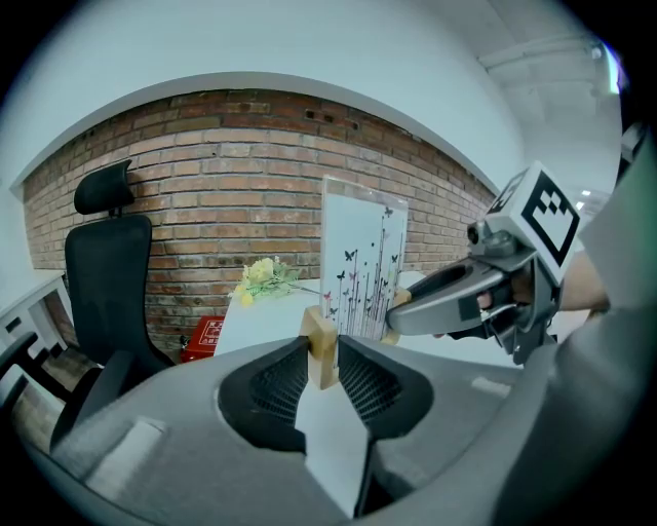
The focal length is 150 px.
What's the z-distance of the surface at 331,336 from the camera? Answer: Somewhere near 10.5 centimeters.
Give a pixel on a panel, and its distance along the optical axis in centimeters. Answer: 361,262, 11.5 centimeters
